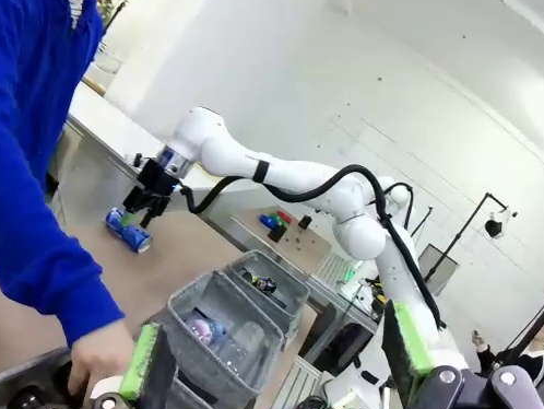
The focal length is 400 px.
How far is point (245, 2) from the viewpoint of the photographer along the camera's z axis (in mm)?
2263

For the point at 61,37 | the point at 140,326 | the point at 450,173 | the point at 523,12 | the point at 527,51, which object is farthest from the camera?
the point at 450,173

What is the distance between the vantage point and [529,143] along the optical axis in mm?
2919

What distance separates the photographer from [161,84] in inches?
83.75

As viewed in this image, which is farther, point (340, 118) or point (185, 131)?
point (340, 118)

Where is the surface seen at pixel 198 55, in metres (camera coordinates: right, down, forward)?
(-0.436, -0.901, 2.243)

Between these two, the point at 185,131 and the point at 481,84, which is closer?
the point at 185,131

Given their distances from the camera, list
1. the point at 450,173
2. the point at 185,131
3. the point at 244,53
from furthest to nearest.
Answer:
the point at 450,173
the point at 244,53
the point at 185,131

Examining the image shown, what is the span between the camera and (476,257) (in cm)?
311.4

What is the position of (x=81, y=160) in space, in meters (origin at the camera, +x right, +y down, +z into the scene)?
(-1.152, -0.277, 2.202)

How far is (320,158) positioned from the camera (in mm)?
3359

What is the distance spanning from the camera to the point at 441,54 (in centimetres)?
277.7

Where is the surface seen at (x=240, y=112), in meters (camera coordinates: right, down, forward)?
(-0.256, -0.772, 3.240)

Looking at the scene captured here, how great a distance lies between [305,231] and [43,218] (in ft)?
8.372

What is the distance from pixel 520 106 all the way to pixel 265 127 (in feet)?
7.070

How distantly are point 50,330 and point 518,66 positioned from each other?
279.3 cm

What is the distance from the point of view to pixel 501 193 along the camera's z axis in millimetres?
3014

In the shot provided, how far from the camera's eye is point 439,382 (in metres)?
0.091

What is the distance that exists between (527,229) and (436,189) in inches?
36.77

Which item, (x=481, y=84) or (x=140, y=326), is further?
(x=481, y=84)

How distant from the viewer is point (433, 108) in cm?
310.5

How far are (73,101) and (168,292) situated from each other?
132.4cm

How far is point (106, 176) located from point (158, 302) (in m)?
1.572
